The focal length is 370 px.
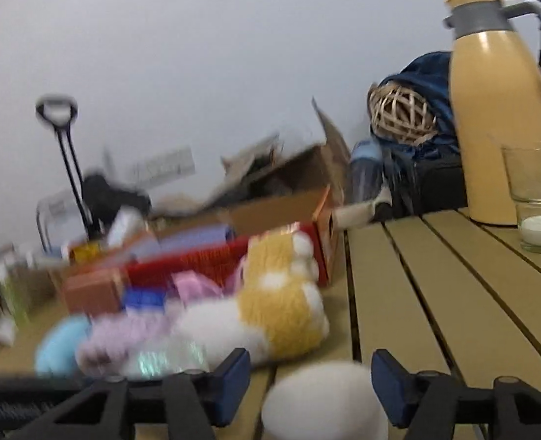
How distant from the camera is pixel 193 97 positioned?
1133 millimetres

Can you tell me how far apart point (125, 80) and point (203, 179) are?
47.1cm

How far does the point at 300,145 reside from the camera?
1.099 m

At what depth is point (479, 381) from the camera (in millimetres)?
164

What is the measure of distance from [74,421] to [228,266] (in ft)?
0.971

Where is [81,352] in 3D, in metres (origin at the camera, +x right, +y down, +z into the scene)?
(-0.173, 0.111, 0.281)

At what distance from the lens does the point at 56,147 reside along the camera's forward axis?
124.4 cm

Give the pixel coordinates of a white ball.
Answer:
(325,407)

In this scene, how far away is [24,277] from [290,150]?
80.4 cm

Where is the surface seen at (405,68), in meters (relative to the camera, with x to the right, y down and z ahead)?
(0.357, -0.434, 0.906)

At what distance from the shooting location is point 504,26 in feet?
1.104

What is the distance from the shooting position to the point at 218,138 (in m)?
1.147

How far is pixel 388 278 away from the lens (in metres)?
0.339

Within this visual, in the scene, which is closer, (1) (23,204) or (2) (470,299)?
(2) (470,299)

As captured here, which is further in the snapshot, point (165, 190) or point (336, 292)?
point (165, 190)

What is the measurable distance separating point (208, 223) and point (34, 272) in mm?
405

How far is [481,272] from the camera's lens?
291 mm

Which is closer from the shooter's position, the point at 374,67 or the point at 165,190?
the point at 374,67
